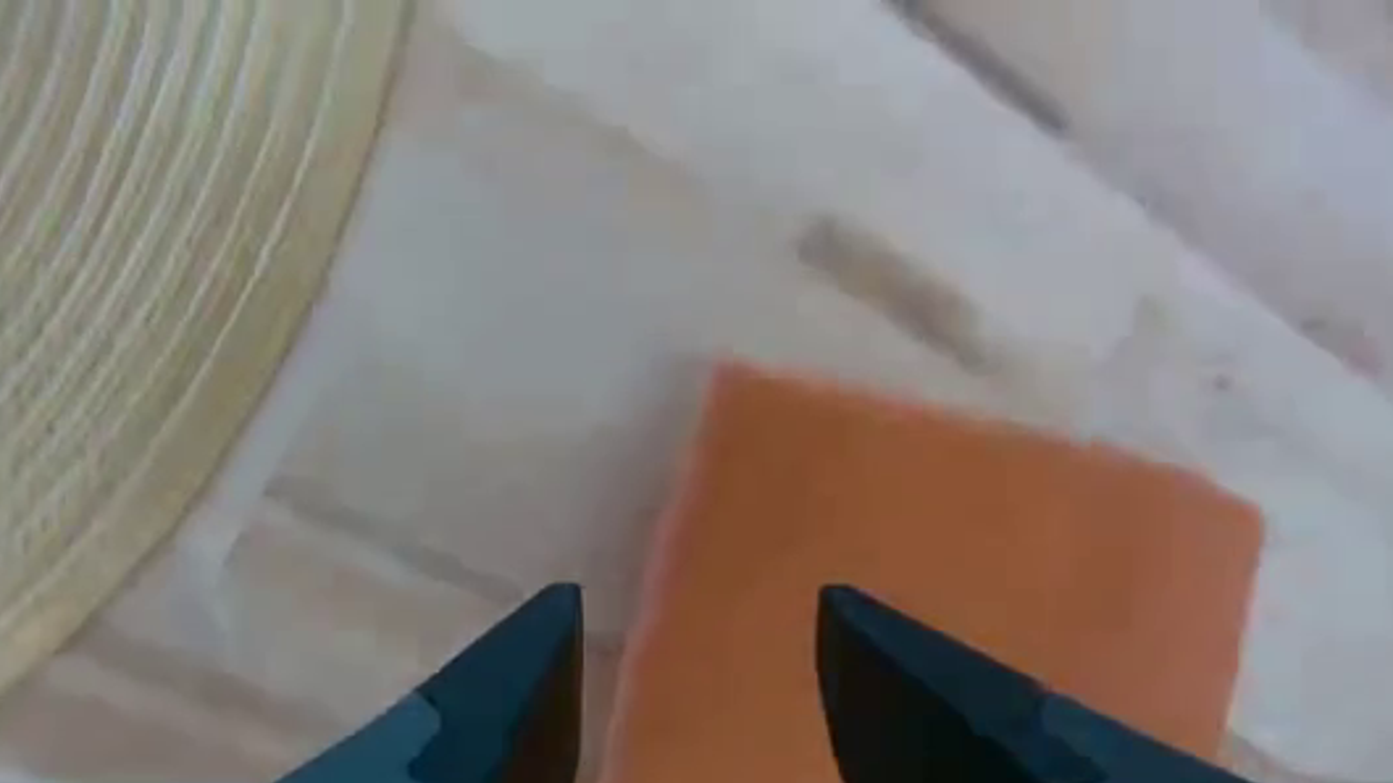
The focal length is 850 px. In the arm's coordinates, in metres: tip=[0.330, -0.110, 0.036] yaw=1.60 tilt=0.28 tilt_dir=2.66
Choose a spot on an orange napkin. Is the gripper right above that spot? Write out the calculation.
Orange napkin: at (942, 605)
Where the gripper would land: (662, 568)
Error right in the picture ≈ 0.053 m
Error up in the picture ≈ -0.009 m
Picture right, in the arm's axes = (cos(yaw), sin(yaw)) = (cos(1.60), sin(1.60)) = (-0.029, 1.000)
Picture up, in the arm's axes = (-sin(yaw), cos(yaw)) = (-1.000, -0.029)
Move = error right × picture right + error up × picture up = 0.053 × (-0.029, 1.000) + (-0.009) × (-1.000, -0.029) = (0.007, 0.053) m
Target = tip + move = (0.330, -0.110) + (0.007, 0.053) = (0.337, -0.057) m
Distance to move = √(0.007² + 0.053²) = 0.053 m
Lined up (within 0.02 m)? 0.053 ≥ 0.02, so no
